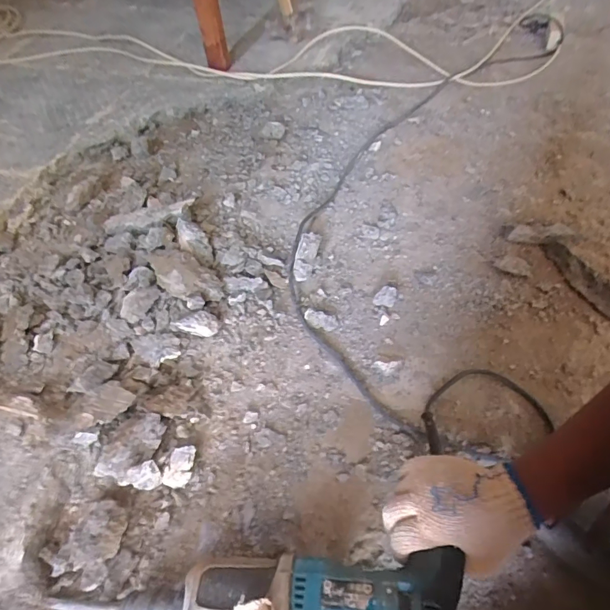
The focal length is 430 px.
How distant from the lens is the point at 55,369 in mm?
693

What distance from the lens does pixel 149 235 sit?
0.803 m

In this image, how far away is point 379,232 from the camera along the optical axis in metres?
0.871

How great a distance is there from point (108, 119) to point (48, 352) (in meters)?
0.690

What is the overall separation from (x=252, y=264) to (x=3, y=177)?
2.093 feet

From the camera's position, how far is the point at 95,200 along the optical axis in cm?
94.9

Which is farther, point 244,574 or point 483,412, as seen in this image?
point 483,412

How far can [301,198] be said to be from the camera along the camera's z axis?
940 millimetres

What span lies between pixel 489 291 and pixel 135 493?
653mm

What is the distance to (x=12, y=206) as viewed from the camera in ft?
3.006

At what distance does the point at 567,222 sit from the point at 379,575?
2.562 feet

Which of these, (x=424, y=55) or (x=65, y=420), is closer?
(x=65, y=420)

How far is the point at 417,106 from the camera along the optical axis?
1.168 m

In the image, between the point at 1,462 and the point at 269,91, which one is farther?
the point at 269,91

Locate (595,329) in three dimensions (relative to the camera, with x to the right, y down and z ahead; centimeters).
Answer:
(48.8, 4.0, 71.8)

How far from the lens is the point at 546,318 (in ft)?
2.402

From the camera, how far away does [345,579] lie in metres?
0.416

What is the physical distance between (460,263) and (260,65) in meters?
1.017

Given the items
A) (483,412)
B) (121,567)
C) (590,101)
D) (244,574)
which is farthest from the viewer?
(590,101)

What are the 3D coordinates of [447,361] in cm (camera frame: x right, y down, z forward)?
(22.7, 9.1, 68.1)

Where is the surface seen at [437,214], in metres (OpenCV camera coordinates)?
(0.279, -0.191, 0.901)

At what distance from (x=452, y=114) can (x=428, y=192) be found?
35.8 centimetres

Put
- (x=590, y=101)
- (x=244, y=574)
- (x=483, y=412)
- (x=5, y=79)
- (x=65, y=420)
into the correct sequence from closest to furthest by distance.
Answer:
(x=244, y=574), (x=65, y=420), (x=483, y=412), (x=590, y=101), (x=5, y=79)
